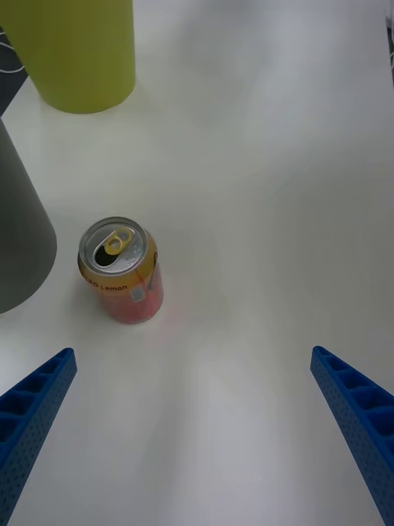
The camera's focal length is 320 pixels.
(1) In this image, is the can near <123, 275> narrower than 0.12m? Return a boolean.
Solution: True
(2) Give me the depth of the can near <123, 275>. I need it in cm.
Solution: 24.7cm
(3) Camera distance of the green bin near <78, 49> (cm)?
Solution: 40.3cm
